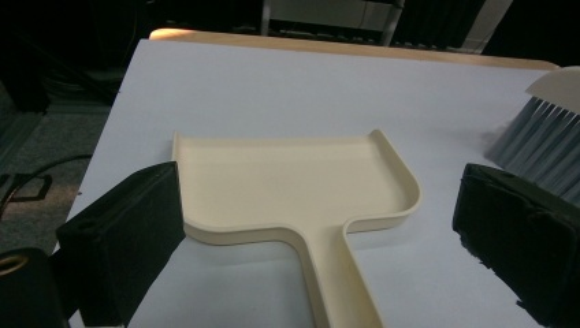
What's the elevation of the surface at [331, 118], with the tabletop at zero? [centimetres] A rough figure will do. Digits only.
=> 0
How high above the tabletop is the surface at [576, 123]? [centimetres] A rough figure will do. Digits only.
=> 7
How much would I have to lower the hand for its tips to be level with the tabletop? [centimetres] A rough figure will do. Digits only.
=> 8
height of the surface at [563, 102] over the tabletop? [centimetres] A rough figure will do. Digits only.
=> 8
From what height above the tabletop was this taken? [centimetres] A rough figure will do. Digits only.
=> 16
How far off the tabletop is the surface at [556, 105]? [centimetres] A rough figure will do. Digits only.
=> 7
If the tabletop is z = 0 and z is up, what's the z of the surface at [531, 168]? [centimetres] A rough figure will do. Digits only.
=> 2
